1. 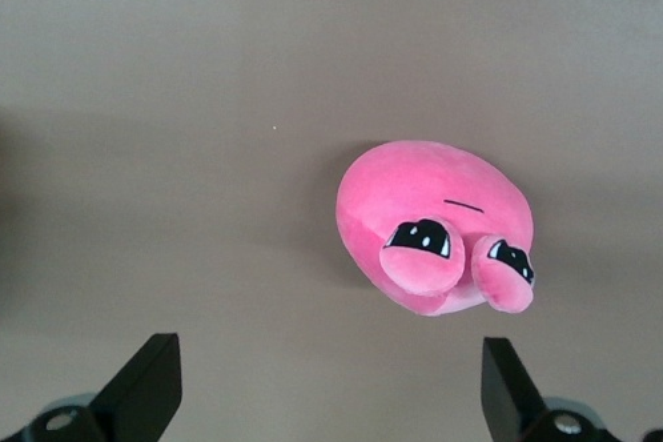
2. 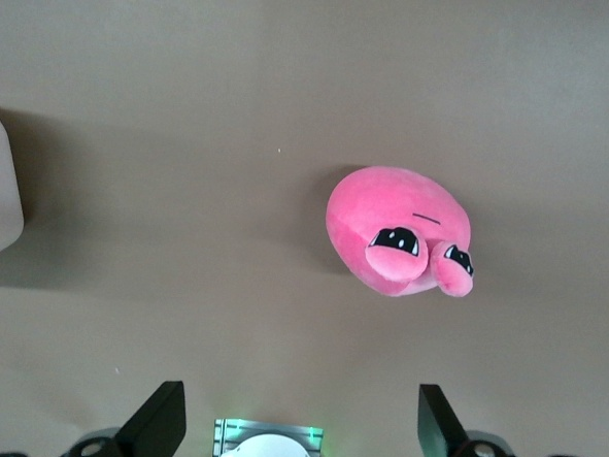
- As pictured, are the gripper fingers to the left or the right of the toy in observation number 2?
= left
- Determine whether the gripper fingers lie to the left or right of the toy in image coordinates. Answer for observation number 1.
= left
